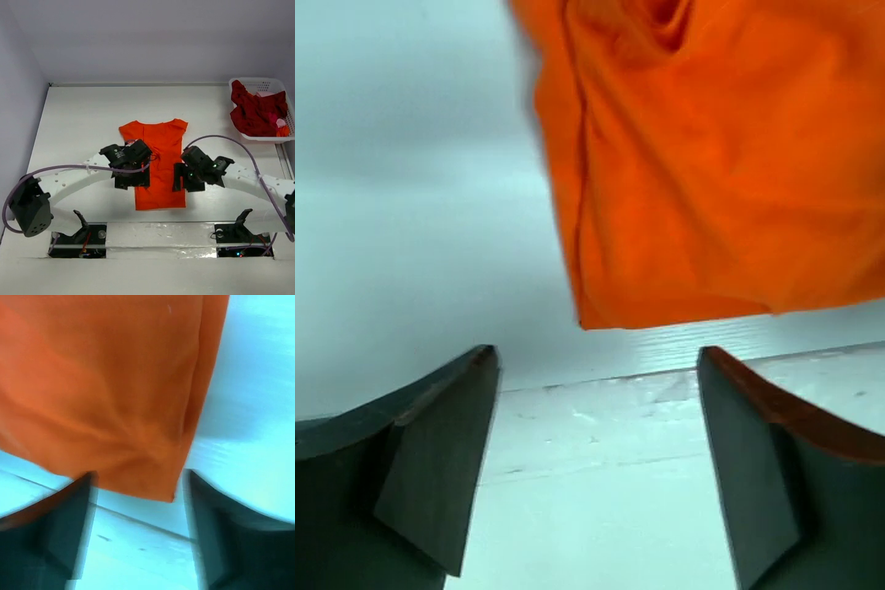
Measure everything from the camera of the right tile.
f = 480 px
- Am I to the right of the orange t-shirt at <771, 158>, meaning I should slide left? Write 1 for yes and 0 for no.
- 0
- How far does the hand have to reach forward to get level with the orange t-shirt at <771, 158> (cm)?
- 8.8cm
